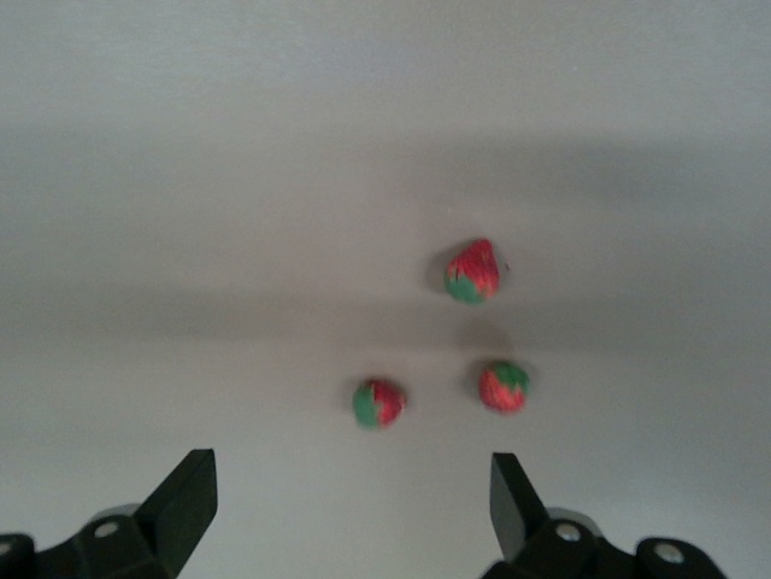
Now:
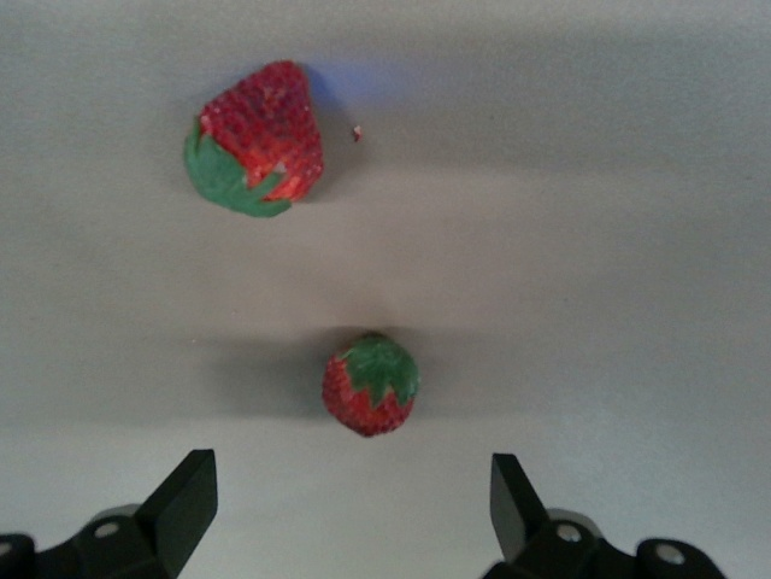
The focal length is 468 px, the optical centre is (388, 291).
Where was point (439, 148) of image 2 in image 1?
[545, 273]
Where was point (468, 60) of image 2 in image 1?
[560, 237]
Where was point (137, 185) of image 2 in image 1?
[403, 285]
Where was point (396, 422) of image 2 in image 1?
[520, 408]
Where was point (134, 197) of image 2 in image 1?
[400, 291]
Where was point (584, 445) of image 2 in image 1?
[618, 435]
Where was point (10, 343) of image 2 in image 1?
[315, 361]
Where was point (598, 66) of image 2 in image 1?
[618, 240]
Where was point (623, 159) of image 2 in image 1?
[632, 278]
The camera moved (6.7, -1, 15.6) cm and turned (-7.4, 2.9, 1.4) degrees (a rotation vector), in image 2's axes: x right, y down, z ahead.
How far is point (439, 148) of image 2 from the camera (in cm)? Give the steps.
Same point in image 1: (545, 273)
Lens distortion: small
Without the rotation = (545, 273) rotated by (7.4, -2.9, -1.4) degrees = (520, 209)
Shift in x = 520 - 439 = 81 px
Pixels from centre = 520 - 388 = 132 px
Depth = (focal length * move right - pixels from centre * move ahead) / shift = (468 * 6.7 - 132 * 15.6) / 81 = (3135.6 - 2059.2) / 81 = 1076.4 / 81 = 13.3 cm
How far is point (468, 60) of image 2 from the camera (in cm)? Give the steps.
Same point in image 1: (560, 237)
Lens distortion: small
Without the rotation = (560, 237) rotated by (7.4, -2.9, -1.4) degrees = (535, 172)
Shift in y = 172 - 60 = 112 px
Pixels from centre = 172 - 291 = -119 px
Depth = (focal length * move down - pixels from centre * move ahead) / shift = (468 * (-1) - (-119) * 15.6) / 112 = (-468 - (-1856.4)) / 112 = 1388.4 / 112 = 12.4 cm
